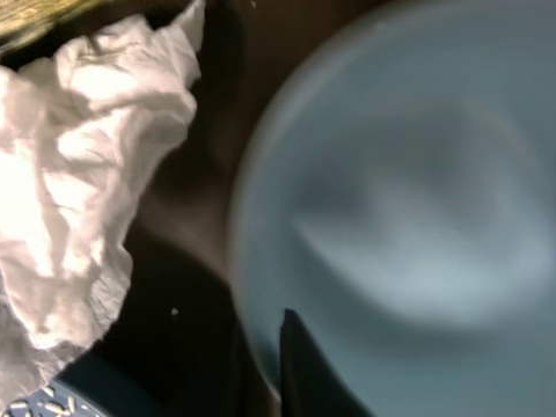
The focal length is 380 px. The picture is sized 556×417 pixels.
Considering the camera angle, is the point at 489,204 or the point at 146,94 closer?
the point at 146,94

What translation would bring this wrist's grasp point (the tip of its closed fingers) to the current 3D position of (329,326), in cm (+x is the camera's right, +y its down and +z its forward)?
(2.4, 0.6, 3.7)

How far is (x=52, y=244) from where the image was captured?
0.08 m

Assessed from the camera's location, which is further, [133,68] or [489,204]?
[489,204]

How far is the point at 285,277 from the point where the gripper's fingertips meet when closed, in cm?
3.6

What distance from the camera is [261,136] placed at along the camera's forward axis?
0.443 ft

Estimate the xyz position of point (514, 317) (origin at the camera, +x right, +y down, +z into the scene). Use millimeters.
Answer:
(81, 38, 134)

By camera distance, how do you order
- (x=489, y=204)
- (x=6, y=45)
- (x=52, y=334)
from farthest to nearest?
1. (x=489, y=204)
2. (x=6, y=45)
3. (x=52, y=334)

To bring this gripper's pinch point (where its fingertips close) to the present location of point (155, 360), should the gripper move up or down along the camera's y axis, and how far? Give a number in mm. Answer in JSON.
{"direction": "down", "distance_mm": 24}

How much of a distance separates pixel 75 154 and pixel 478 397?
150mm

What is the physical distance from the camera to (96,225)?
0.08 metres

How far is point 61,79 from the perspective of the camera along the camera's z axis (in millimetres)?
107

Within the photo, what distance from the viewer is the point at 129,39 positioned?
10.9 cm

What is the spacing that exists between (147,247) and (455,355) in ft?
0.38

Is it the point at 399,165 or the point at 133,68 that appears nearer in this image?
the point at 133,68

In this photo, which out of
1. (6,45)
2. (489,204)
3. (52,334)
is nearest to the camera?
(52,334)

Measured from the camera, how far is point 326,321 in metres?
0.13

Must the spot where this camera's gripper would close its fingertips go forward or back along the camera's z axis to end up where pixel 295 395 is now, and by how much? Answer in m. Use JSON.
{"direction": "back", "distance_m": 0.034}

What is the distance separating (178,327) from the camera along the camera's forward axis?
140 mm

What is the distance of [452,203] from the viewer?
0.426 feet

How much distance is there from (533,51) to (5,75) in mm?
159

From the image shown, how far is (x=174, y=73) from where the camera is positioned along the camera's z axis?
9.7 cm

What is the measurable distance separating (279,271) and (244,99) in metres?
0.06

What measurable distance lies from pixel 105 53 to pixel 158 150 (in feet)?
0.14

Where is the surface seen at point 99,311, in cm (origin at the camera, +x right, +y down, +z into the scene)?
(-4.3, 2.5, 8.7)

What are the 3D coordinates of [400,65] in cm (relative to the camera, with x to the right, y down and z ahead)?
(3.9, -4.6, 12.2)

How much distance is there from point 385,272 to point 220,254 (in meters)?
0.06
